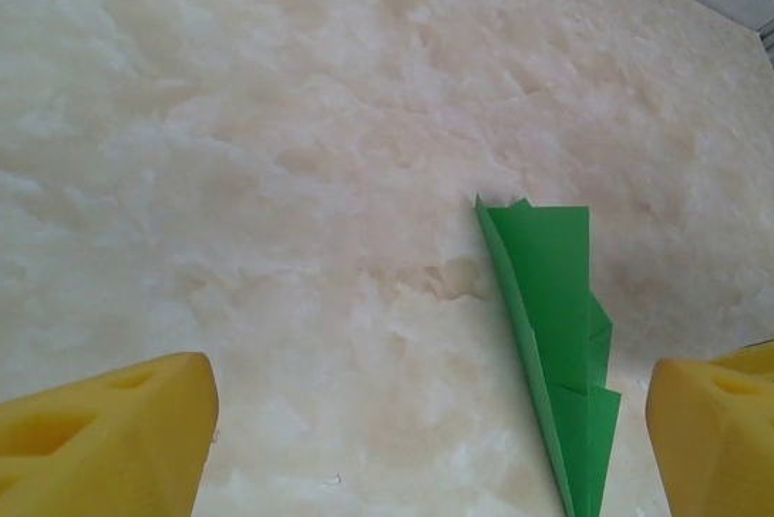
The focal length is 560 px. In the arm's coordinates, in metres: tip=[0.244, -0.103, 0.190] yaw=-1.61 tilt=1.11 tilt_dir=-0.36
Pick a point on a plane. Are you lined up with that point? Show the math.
Plane: pixel (558, 332)
Going straight down, the gripper lands at: (189, 463)
Gap right in the picture ≈ 0.176 m
Gap up in the picture ≈ 0.074 m
Picture right, in the arm's axes = (cos(yaw), sin(yaw)) = (cos(-1.61), sin(-1.61)) = (-0.039, -0.999)
Picture up, in the arm's axes = (-sin(yaw), cos(yaw)) = (0.999, -0.039)
Move = gap right × picture right + gap up × picture up = 0.176 × (-0.039, -0.999) + 0.074 × (0.999, -0.039) = (0.067, -0.179) m
Target = tip + move = (0.244, -0.103) + (0.067, -0.179) = (0.311, -0.282) m
Length of the move = √(0.067² + (-0.179)²) = 0.191 m
Lined up (within 0.02 m)? 0.191 ≥ 0.02, so no
